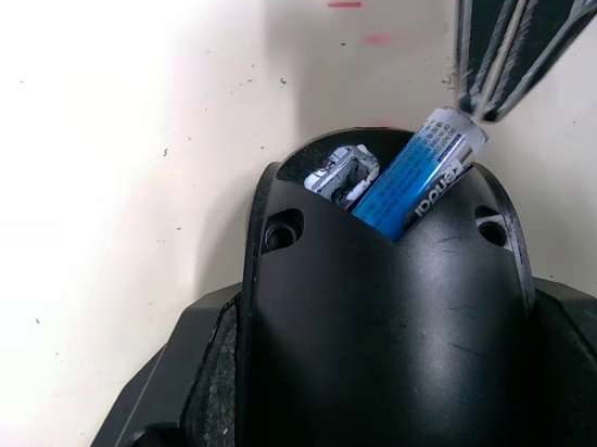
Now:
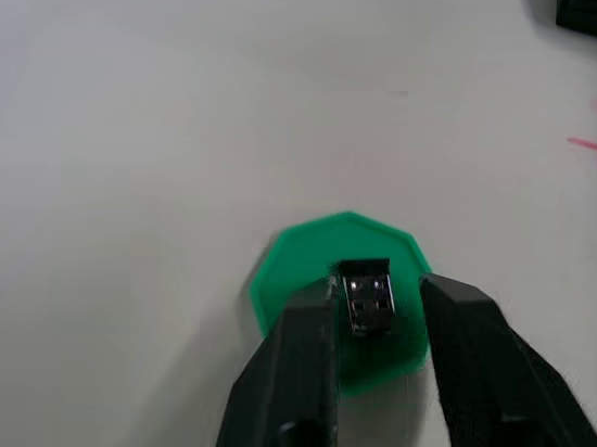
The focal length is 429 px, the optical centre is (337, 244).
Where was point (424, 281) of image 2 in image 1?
on the gripper
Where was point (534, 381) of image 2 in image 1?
on the gripper
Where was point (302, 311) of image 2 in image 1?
on the gripper
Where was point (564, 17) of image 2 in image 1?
out of view
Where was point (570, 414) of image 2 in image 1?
on the gripper
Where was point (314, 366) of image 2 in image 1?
on the gripper
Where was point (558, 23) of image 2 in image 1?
out of view
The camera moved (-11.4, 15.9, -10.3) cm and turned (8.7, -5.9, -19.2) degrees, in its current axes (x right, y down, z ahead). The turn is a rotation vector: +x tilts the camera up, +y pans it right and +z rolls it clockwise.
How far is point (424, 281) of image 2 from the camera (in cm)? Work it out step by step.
In image 1: it moves with the camera, so can't triangulate
Depth: about 9.5 cm
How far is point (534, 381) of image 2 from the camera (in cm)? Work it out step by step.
In image 1: it moves with the camera, so can't triangulate
Depth: about 6.4 cm
